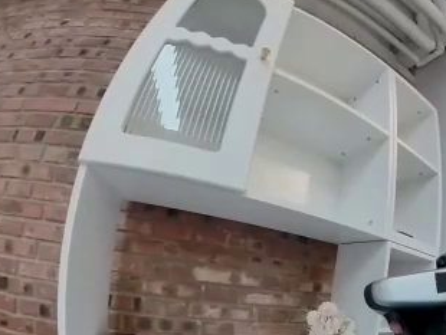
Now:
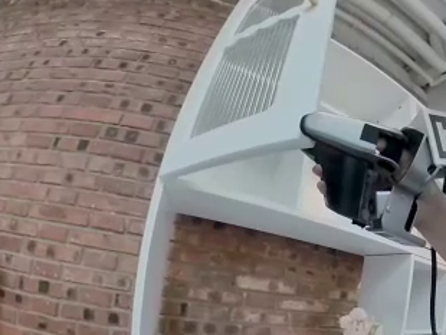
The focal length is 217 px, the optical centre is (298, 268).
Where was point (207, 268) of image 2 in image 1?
[161, 259]
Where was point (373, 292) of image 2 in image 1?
[346, 284]
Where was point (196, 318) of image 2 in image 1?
[151, 314]
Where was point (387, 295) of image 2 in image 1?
[361, 288]
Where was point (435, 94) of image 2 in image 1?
[422, 75]
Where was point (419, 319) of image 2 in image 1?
hidden
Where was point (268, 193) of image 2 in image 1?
[225, 175]
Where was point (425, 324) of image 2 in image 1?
hidden
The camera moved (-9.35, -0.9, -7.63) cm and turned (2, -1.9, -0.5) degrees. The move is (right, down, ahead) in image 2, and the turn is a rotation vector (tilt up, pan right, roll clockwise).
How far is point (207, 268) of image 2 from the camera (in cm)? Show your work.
In image 1: (161, 259)
Lens distortion: too large to triangulate
Depth by eye ≈ 67.3 cm
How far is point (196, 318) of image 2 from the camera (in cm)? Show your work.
In image 1: (151, 314)
Lens distortion: too large to triangulate
Depth by eye ≈ 65.9 cm
